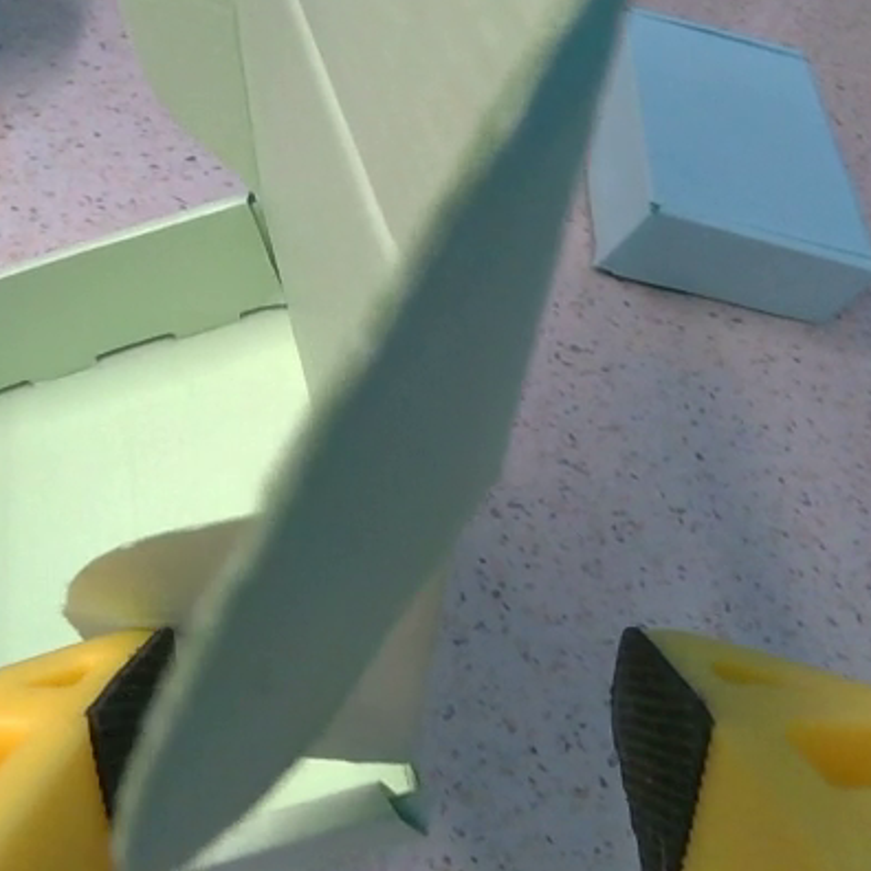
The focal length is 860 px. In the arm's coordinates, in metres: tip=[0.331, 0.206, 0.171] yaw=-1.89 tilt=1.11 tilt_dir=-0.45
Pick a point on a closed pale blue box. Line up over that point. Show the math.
Closed pale blue box: pixel (733, 170)
Spot straight below the gripper: (246, 851)
Error right in the picture ≈ 0.182 m
Error up in the picture ≈ 0.254 m
Picture right, in the arm's axes = (cos(yaw), sin(yaw)) = (cos(-1.89), sin(-1.89)) = (-0.314, -0.949)
Picture up, in the arm's axes = (-sin(yaw), cos(yaw)) = (0.949, -0.314)
Move = error right * picture right + error up * picture up = 0.182 * (-0.314, -0.949) + 0.254 * (0.949, -0.314) = (0.184, -0.252) m
New position = tip + move = (0.331, 0.206) + (0.184, -0.252) = (0.515, -0.046) m
Length of the move = sqrt(0.184^2 + (-0.252)^2) = 0.312 m
Lined up to begin with (within 0.02 m)? 0.312 >= 0.02, so no
